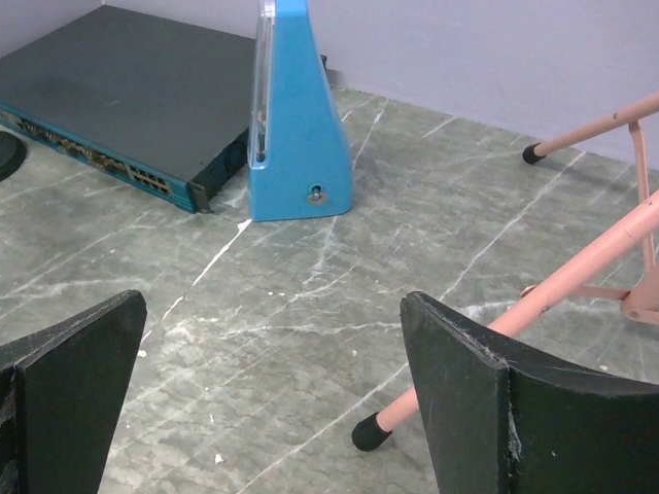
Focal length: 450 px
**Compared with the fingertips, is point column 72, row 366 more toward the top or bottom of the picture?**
Point column 72, row 366 is closer to the bottom edge than the fingertips.

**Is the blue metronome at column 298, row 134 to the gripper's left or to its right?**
From what I can see, right.

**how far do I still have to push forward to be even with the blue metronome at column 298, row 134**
About 25.1 centimeters along the axis.

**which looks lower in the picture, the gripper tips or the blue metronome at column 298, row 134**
In the picture, the gripper tips appear lower than the blue metronome at column 298, row 134.

